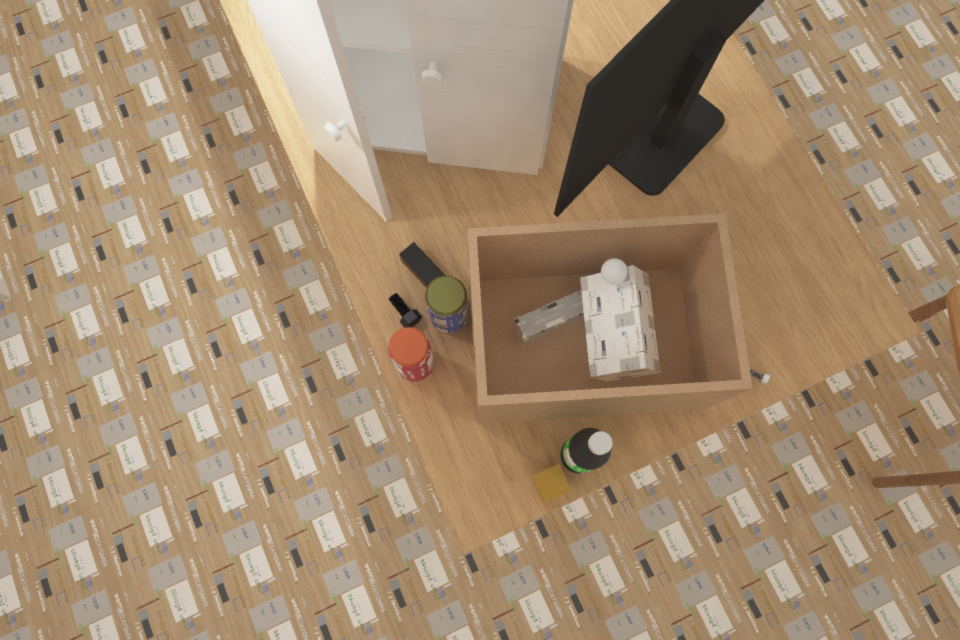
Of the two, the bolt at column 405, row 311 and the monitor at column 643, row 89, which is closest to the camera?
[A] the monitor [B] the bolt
A
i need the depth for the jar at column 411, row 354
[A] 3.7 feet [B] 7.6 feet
A
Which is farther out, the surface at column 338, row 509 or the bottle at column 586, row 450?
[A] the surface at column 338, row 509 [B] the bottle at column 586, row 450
A
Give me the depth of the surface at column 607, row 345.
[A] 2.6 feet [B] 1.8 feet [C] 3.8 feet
C
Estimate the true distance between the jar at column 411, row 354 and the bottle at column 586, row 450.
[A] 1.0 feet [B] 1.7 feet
A
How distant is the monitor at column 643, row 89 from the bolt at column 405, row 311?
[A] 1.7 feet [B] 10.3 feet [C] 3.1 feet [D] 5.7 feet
A
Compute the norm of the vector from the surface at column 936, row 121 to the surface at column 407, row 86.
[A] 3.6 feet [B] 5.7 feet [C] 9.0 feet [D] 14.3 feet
B
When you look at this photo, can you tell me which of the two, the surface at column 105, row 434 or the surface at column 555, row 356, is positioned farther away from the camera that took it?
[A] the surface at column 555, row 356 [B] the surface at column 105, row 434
B
